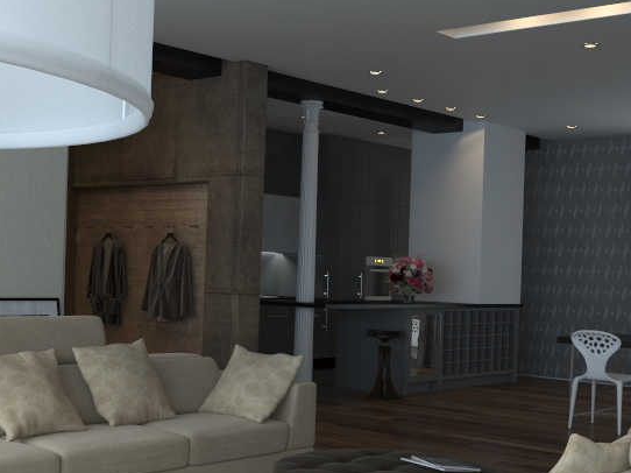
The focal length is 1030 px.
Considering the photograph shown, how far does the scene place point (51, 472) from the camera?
15.1 ft

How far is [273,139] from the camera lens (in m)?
12.9

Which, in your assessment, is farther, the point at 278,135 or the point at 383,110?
the point at 278,135

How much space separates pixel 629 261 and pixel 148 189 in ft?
19.8

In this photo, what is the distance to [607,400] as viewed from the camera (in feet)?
35.5

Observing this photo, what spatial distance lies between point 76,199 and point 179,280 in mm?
1801

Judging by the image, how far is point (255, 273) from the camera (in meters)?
8.82

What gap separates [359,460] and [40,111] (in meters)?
3.90

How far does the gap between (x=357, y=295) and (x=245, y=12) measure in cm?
697

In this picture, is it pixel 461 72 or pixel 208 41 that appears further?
pixel 461 72

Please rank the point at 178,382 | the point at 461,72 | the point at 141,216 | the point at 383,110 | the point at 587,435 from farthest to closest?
the point at 383,110, the point at 141,216, the point at 461,72, the point at 587,435, the point at 178,382

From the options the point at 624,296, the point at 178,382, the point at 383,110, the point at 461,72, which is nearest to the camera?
the point at 178,382

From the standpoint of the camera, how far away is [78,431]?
16.8 ft

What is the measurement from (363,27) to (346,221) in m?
6.10

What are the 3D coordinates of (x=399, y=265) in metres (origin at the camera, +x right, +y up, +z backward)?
(0.91, -0.31, -11.11)

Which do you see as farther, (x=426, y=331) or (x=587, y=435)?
(x=426, y=331)

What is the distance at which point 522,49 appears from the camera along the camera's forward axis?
26.3ft

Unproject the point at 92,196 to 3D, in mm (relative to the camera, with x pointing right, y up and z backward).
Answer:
(-2201, 396, -10155)

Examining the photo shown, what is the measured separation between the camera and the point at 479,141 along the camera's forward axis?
11.7m

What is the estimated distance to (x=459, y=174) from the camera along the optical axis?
1187cm

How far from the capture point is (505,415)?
9316mm

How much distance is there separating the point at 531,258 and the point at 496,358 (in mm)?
1777

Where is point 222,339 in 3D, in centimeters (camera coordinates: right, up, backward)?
(-79, -88, -875)
